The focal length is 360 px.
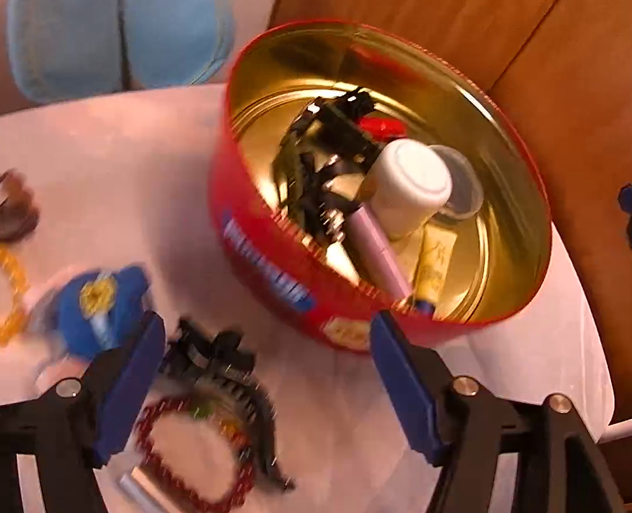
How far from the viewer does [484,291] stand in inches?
10.87

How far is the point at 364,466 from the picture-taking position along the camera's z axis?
0.673ft

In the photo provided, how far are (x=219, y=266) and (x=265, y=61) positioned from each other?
0.536 ft

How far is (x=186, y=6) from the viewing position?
485mm

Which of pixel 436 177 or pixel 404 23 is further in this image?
pixel 404 23

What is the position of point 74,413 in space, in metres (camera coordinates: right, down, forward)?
(-0.053, 0.037, 0.061)

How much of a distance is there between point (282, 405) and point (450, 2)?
57.8 centimetres

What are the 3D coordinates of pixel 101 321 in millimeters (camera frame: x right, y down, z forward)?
(-101, 33, 145)

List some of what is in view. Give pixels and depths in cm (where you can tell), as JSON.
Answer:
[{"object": "dark red bead bracelet", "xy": [197, 461]}, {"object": "black toothed hair clip", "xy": [223, 366], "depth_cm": 18.1}, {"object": "white table", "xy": [385, 484], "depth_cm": 20.3}, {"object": "blue plush toy", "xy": [101, 305], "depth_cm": 14.7}]

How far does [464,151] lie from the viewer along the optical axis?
0.33 metres

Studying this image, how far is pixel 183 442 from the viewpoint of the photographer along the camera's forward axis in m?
0.18

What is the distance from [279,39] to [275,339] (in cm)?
22.2

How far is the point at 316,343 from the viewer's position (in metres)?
0.23

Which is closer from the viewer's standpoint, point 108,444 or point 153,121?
point 108,444

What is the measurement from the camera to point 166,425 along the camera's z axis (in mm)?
177

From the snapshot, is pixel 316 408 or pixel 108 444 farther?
pixel 316 408

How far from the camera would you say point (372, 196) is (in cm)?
25.3

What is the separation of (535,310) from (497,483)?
0.18m
